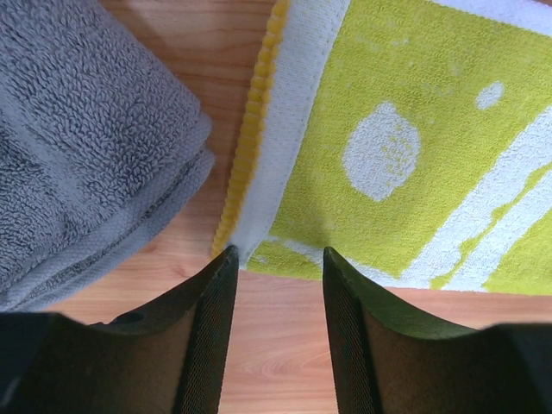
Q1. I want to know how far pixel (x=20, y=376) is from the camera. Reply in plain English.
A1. Approximately 3.0 cm.

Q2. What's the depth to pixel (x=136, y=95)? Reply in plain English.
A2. 8.3 cm.

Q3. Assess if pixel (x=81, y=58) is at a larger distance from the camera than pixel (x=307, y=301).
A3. nope

